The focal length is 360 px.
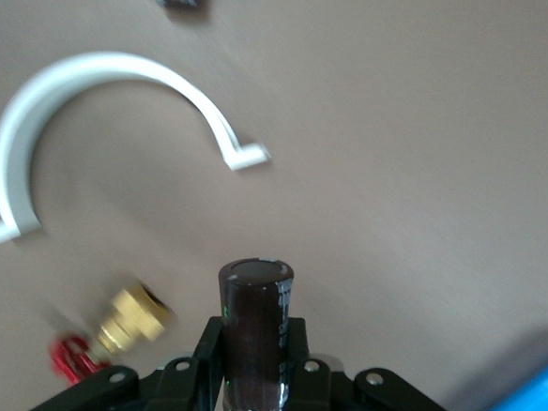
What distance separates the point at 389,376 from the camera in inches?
4.29

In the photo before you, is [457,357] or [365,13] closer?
[365,13]

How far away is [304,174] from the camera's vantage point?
26.4 cm

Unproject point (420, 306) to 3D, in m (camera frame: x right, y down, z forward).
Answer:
(0.116, 0.079, 0.282)

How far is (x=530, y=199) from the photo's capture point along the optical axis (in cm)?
27.1

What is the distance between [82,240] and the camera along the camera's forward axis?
267mm

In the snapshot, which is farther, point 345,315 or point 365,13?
point 345,315

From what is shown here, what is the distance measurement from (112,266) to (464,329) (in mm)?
280

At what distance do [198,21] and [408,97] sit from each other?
154mm

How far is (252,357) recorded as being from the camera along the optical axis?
138 mm

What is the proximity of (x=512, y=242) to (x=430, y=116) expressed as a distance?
0.388 feet

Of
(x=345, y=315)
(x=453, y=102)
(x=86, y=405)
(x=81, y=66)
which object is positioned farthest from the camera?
(x=345, y=315)

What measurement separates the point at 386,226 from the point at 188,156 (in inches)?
6.06

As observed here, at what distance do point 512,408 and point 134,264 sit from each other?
31.1 centimetres

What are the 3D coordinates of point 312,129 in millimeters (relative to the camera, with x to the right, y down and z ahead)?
(27, -53, 259)

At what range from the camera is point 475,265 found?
0.910 feet

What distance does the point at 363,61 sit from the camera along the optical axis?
9.95 inches

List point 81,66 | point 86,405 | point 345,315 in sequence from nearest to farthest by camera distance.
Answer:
point 86,405
point 81,66
point 345,315

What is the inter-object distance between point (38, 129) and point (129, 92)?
0.069 meters

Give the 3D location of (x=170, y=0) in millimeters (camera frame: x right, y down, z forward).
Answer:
(-65, -128, 229)

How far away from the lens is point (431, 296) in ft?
0.920

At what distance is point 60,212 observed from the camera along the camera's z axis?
0.263 meters

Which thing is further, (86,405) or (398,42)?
(398,42)
